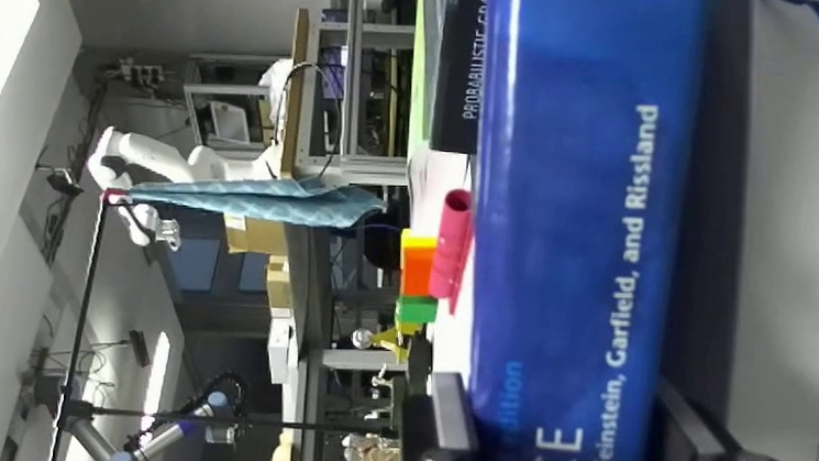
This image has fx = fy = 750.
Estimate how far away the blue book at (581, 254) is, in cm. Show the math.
True size ≈ 3.4 cm
Edges: (475, 243), (673, 264)
Apparent size = √((673 - 475)² + (264 - 243)²) = 199 px
Depth = focal length · true size / apparent size = 750 · 3.4 / 199 = 12.8 cm
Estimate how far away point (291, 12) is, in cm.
469.8
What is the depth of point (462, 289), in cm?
73.1
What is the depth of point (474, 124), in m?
0.475
